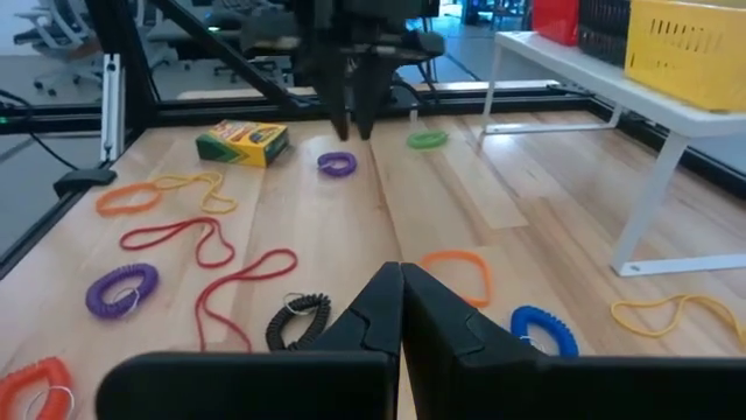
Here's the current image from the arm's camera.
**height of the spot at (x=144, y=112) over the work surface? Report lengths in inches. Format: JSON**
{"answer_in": 1}

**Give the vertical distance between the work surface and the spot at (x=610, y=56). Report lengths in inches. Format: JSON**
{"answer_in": 6}

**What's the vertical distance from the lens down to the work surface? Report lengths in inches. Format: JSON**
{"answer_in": 9}

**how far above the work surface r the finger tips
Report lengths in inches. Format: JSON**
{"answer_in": 6}

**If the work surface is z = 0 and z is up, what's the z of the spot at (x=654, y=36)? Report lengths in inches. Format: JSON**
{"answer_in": 7}

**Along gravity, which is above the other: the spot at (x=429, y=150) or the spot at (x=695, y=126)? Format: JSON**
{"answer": "spot at (x=695, y=126)"}

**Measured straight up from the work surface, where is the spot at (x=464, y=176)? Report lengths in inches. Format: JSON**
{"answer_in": 0}

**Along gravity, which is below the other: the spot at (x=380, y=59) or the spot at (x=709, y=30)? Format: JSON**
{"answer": "spot at (x=380, y=59)"}

